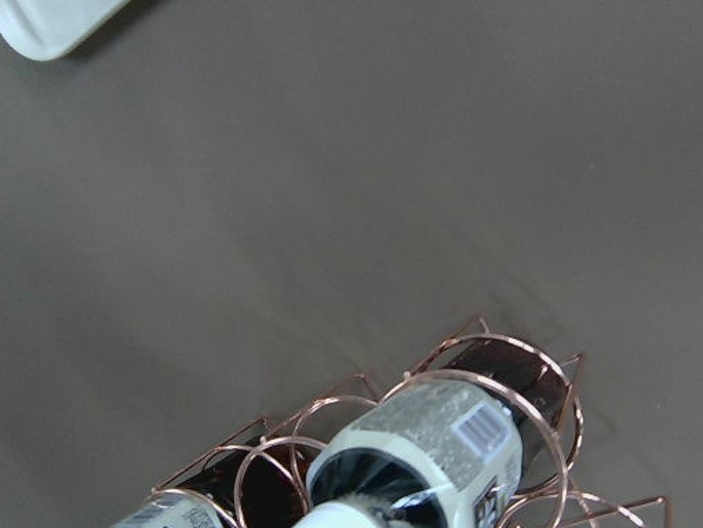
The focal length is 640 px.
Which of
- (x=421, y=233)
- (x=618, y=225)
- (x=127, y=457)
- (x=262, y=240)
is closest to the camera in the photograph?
(x=618, y=225)

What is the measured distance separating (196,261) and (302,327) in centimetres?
8.5

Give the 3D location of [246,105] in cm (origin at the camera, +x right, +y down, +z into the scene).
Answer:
(-6.3, -9.5, 38.4)

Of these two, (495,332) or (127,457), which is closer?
(495,332)

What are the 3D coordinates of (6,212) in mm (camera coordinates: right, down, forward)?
(-251, -37, 462)

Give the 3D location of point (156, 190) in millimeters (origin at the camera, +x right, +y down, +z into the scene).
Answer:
(-128, -48, 419)

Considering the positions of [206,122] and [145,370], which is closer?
[206,122]

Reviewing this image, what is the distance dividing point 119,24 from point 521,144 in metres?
0.253

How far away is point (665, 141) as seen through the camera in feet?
1.061

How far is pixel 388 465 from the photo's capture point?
0.230m

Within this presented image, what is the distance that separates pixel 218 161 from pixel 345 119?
0.088 meters

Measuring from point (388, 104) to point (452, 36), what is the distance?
49 mm

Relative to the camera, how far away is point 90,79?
1.346ft

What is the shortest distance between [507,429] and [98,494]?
0.392 m

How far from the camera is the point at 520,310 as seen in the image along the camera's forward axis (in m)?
0.370

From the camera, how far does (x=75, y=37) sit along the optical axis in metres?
0.400

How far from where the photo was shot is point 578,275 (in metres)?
0.354

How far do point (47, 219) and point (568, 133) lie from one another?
0.352m

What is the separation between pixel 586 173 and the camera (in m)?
0.338

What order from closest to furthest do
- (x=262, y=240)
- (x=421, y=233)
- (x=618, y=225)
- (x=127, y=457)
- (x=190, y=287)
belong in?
(x=618, y=225)
(x=421, y=233)
(x=262, y=240)
(x=190, y=287)
(x=127, y=457)

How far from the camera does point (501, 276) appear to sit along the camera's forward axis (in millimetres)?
368

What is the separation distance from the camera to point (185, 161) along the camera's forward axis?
407 mm

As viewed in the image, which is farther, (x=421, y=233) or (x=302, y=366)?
(x=302, y=366)
